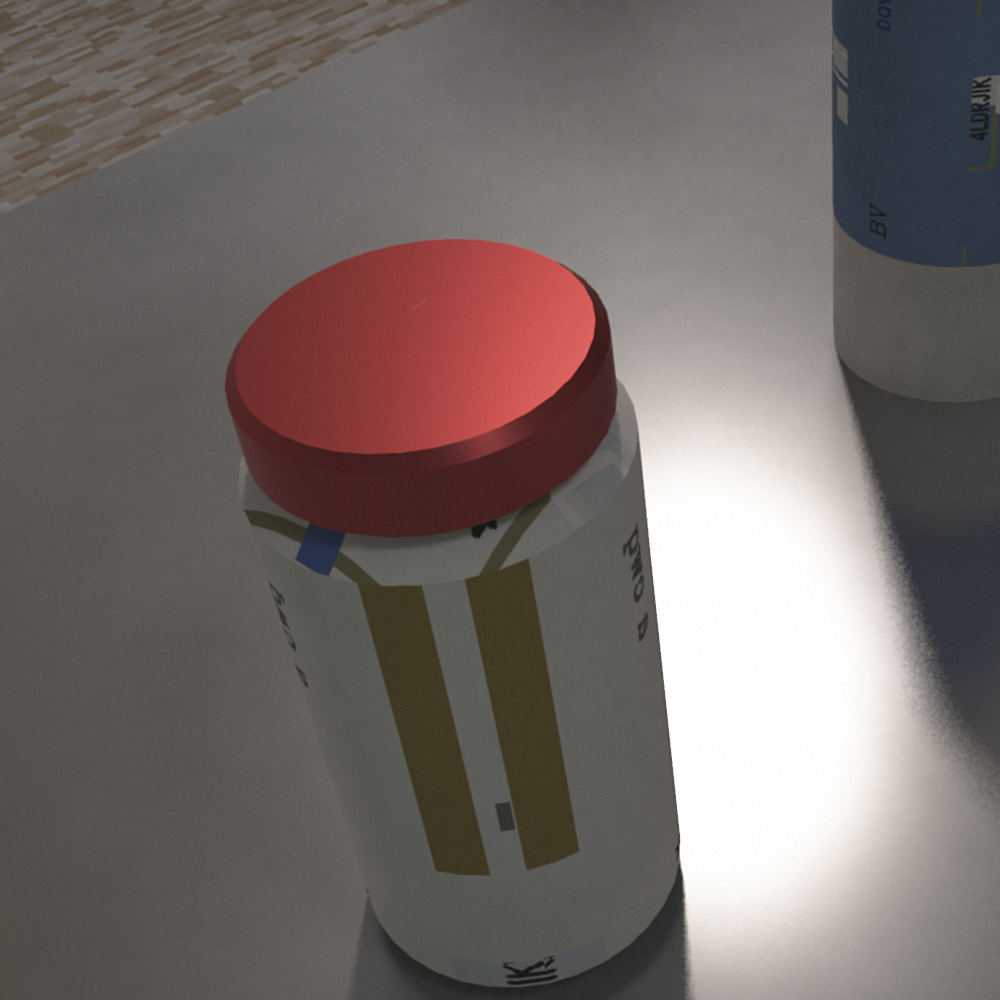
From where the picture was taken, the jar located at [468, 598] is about 22 cm away.
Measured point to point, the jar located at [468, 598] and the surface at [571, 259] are 27 cm apart.
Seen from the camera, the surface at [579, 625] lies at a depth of 23 cm.
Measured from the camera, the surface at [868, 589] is 35 cm away.
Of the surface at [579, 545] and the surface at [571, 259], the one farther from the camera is the surface at [571, 259].
